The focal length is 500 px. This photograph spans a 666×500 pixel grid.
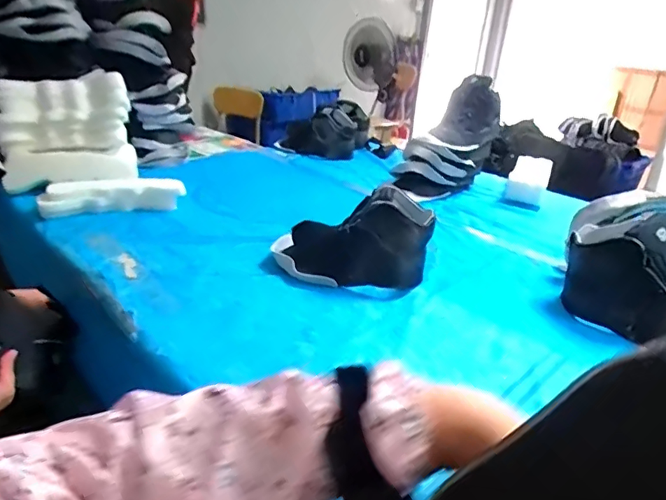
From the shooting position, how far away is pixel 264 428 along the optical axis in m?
0.246

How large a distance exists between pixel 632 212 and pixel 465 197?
475 mm

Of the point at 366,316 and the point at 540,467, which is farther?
the point at 366,316

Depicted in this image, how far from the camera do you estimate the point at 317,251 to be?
2.811 ft

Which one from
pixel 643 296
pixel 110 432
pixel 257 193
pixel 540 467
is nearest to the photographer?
pixel 540 467

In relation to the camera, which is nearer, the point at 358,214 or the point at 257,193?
the point at 358,214

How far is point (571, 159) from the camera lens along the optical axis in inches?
78.77

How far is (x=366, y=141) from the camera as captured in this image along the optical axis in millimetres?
1630

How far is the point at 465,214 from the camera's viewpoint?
3.833ft

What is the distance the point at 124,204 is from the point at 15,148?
1.131ft

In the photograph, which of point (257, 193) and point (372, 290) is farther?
point (257, 193)

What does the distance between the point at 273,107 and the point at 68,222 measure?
190.7 centimetres

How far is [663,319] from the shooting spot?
71.6 cm

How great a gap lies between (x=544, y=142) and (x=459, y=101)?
1.088m

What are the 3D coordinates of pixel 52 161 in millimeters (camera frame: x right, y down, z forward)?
(-710, -224, 1277)

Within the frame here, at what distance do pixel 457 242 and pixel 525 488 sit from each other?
2.655 ft

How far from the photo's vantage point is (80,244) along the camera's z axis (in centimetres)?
99.2

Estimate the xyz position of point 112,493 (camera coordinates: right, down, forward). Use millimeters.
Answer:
(-100, 110, 229)

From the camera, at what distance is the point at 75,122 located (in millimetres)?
1243

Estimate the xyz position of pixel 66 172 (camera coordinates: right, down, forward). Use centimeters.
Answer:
(-69.9, -20.3, 132.1)

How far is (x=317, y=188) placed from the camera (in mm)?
1262

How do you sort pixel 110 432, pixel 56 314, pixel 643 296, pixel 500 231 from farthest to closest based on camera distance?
pixel 500 231 → pixel 56 314 → pixel 643 296 → pixel 110 432

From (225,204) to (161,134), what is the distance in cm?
52.2
